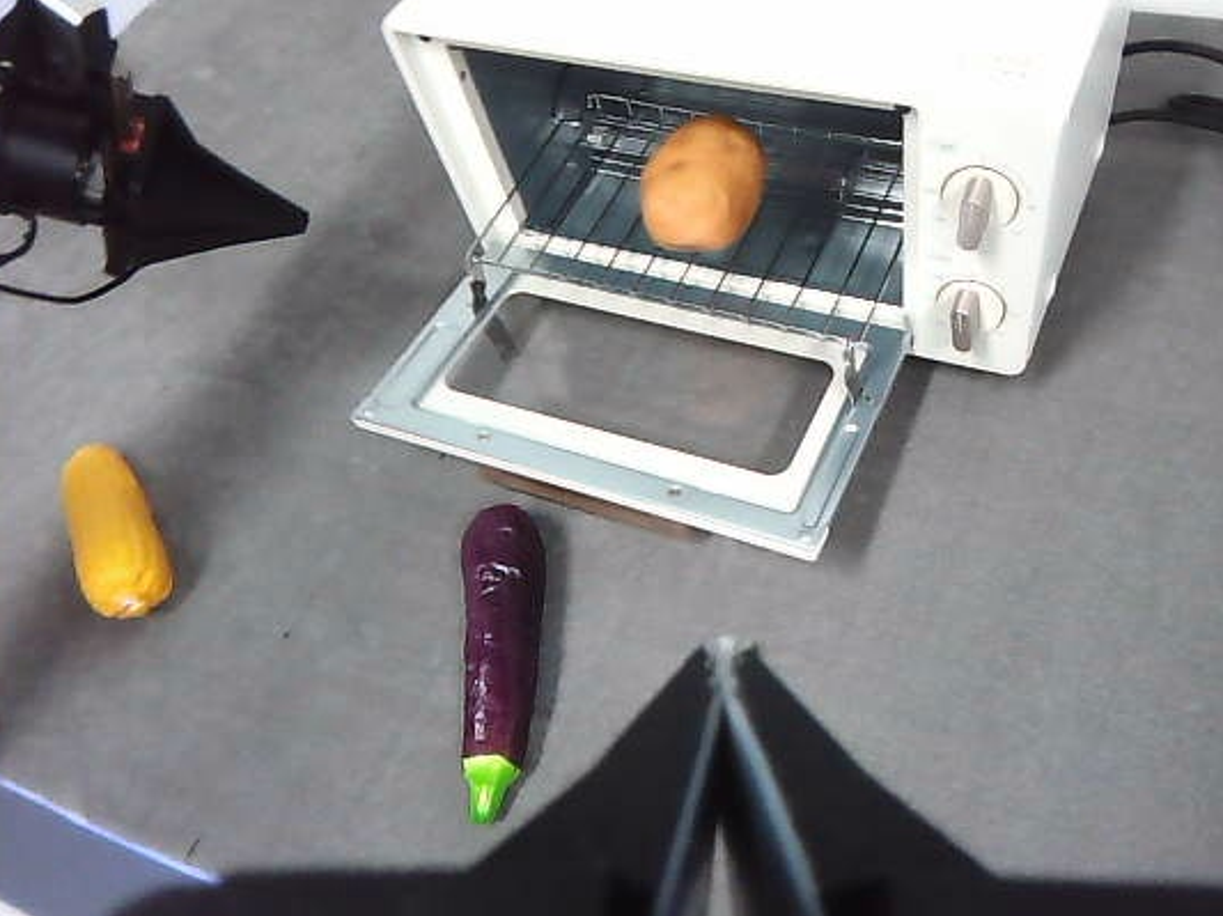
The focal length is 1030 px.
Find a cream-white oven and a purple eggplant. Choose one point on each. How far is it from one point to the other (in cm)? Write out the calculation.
Cream-white oven: pixel (990, 14), depth ≈ 49.2 cm
Purple eggplant: pixel (501, 614), depth ≈ 53.8 cm
Difference across the image ≈ 37.8 cm
Depth difference = 53.8 - 49.2 = 4.6 cm
Distance = √(difference across the image² + depth difference²) = √(37.8² + 4.6²) = 38.1 cm
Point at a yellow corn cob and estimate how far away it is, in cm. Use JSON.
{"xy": [111, 531], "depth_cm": 59.5}
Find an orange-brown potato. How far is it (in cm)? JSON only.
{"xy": [700, 182], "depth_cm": 55.6}
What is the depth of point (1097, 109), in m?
0.562
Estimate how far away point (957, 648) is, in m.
0.534
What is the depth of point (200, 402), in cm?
69.3
